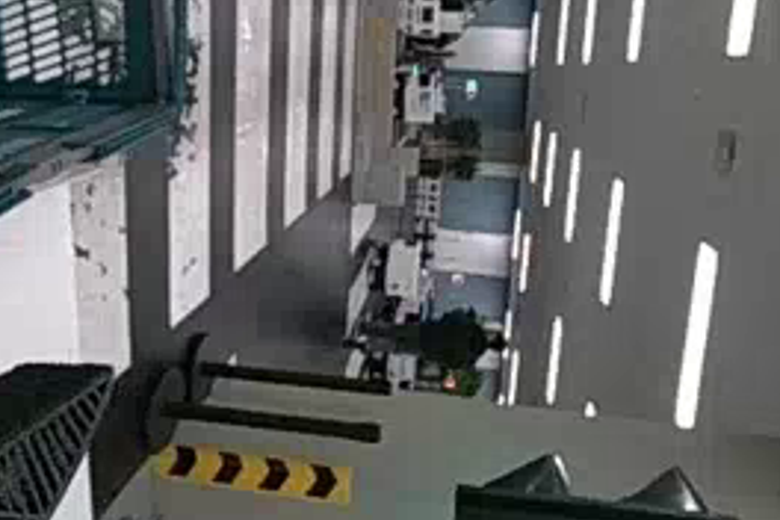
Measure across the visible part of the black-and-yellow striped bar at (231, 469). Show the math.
Physical size ≈ 79.4 cm
Endpoints: (155, 459), (351, 487)
Apparent size = √((351 - 155)² + (487 - 459)²) = 198 px
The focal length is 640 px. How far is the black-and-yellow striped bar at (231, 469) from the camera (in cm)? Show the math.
Distance = focal length × physical size / apparent size = 640 × 79.4 / 198 = 256.6 cm
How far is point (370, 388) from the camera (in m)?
2.808
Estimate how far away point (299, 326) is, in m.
4.888
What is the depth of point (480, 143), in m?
13.057
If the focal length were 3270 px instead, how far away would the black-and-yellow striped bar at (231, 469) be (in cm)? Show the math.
Distance = focal length × physical size / apparent size = 3270 × 79.4 / 198 = 1311.3 cm
